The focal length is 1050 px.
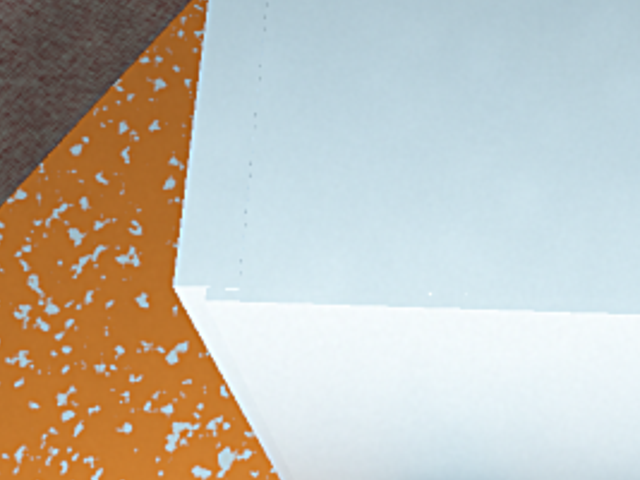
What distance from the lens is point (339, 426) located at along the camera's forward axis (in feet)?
1.248

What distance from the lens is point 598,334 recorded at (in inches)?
10.83

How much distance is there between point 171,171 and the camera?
0.648 metres

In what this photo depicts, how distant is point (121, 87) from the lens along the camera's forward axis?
676 millimetres

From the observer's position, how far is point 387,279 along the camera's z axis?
0.269 metres

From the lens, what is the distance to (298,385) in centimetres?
33.5

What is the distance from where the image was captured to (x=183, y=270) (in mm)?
274

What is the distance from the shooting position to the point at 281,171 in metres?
0.284
